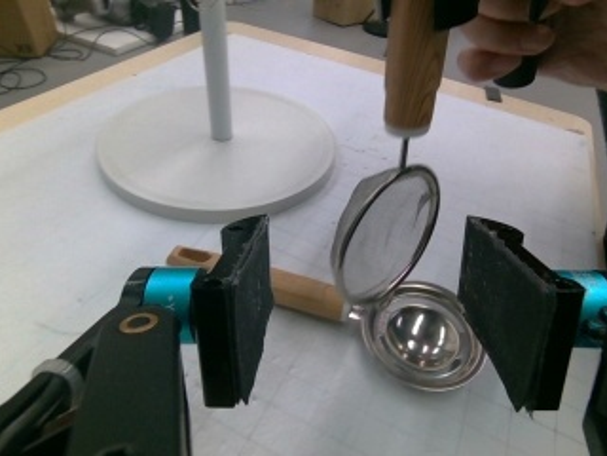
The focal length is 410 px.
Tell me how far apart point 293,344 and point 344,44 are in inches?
94.19

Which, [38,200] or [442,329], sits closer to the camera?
[442,329]

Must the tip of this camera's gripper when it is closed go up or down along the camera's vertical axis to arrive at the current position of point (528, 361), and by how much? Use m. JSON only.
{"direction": "down", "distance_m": 0.017}

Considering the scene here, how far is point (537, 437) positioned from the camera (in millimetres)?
209

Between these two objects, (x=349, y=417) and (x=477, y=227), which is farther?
(x=349, y=417)

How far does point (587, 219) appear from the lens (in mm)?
352

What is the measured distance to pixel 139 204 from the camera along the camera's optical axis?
31.4cm

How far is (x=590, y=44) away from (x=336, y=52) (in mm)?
430

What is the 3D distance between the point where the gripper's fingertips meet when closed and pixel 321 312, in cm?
14.0

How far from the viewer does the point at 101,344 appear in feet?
0.204

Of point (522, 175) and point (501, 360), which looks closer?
point (501, 360)

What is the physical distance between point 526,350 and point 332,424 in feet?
0.520

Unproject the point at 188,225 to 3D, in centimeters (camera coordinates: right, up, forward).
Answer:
(-8.4, 0.2, 30.9)

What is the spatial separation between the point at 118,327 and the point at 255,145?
1.051ft

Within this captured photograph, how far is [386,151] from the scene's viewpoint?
0.405 m

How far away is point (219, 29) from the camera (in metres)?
0.311

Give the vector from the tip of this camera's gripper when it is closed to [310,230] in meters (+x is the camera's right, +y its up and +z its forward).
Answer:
(-0.010, 0.005, 0.201)

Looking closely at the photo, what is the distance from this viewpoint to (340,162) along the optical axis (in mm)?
384

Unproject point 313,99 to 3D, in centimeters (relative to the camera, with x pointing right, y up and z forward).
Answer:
(1.3, 14.7, 47.3)

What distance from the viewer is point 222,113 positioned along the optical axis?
0.356m

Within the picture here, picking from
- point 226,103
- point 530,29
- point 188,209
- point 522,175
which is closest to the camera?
point 530,29

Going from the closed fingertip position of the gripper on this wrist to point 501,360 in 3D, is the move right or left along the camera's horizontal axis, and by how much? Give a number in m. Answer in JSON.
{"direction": "right", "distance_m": 0.026}

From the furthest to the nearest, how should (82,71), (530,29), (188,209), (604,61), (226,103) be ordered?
(82,71)
(226,103)
(188,209)
(604,61)
(530,29)

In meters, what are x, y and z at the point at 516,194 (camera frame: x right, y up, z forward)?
(0.198, 0.031, 0.370)

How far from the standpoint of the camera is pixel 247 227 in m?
0.097

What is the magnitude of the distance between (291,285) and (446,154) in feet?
0.808

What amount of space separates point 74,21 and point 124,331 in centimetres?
266.0
